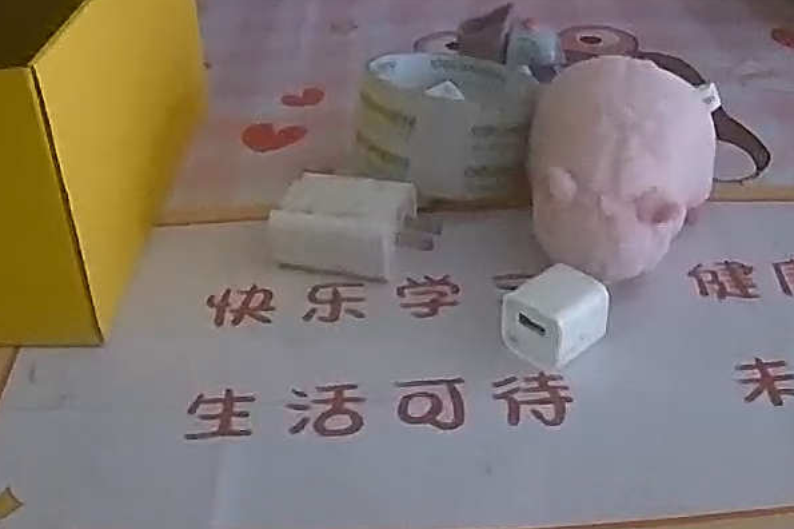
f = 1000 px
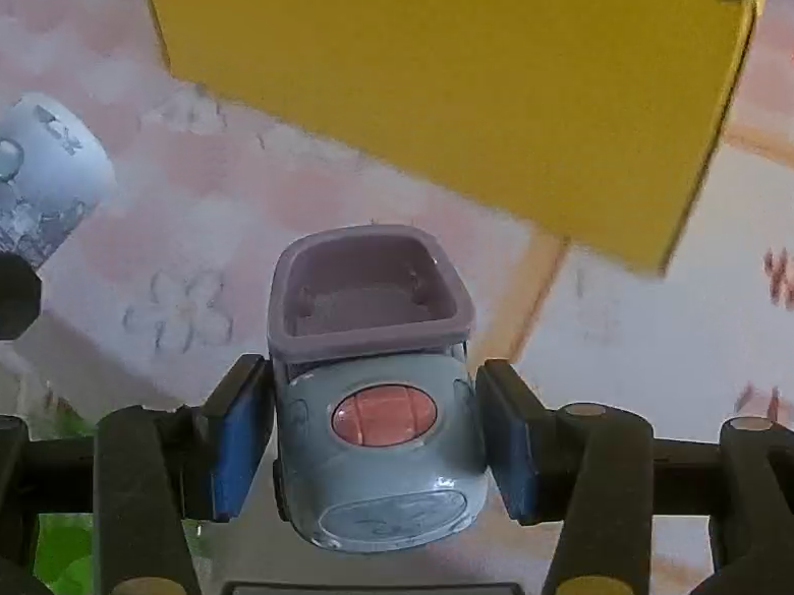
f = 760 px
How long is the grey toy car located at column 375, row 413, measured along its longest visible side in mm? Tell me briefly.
Somewhere around 58 mm.

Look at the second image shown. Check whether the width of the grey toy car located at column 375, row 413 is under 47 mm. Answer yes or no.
yes

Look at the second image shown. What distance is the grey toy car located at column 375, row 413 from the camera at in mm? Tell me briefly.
The grey toy car located at column 375, row 413 sits about 117 mm away.

